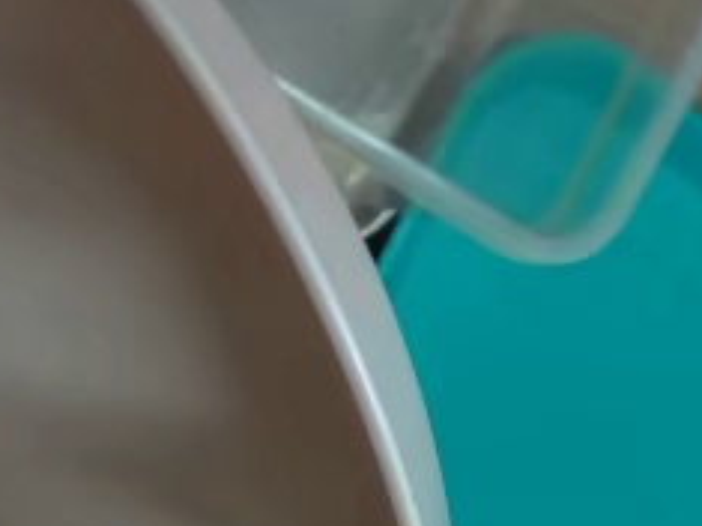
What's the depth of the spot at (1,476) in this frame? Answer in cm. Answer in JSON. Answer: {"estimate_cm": 13.8}
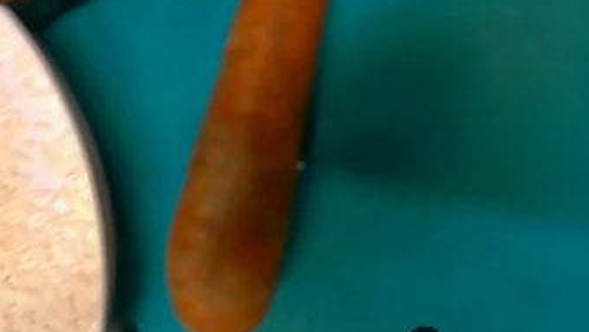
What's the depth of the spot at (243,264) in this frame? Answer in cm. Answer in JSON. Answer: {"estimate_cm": 12.8}
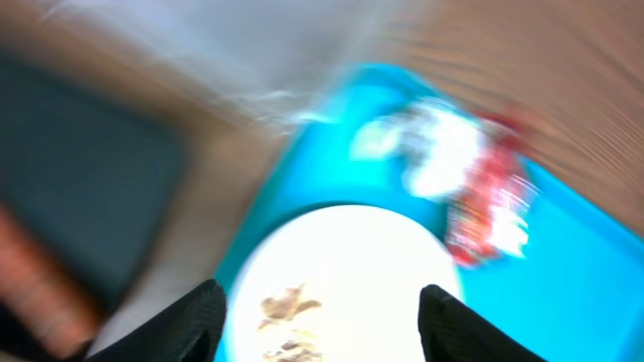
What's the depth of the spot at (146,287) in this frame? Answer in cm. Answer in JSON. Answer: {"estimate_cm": 25.4}
